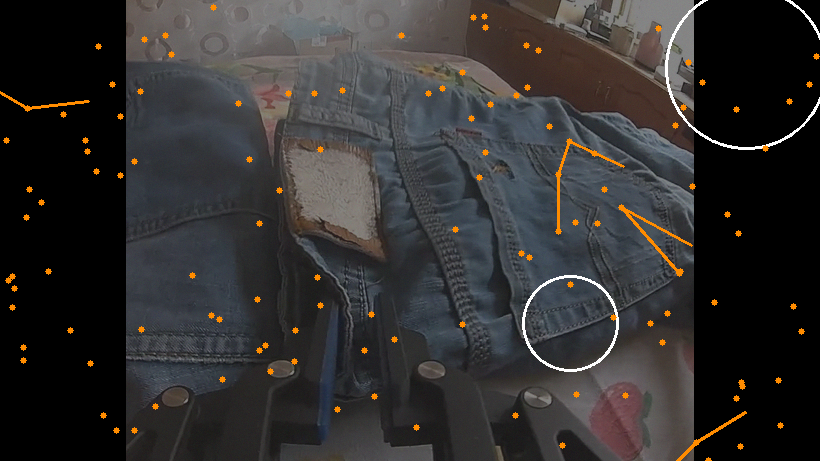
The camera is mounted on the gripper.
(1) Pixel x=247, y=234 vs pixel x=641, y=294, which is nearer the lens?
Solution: pixel x=247, y=234
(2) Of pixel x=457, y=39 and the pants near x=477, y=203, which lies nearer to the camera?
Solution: pants near x=477, y=203
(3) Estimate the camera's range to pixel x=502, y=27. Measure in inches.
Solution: 66.3
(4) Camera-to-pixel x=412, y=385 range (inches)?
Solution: 3.0
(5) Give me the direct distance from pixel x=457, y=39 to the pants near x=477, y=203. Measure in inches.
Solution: 84.6
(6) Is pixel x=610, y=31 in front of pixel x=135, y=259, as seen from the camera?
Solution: no
